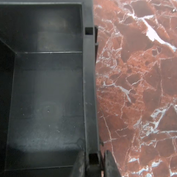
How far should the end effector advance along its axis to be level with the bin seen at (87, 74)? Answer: 0.022 m more.
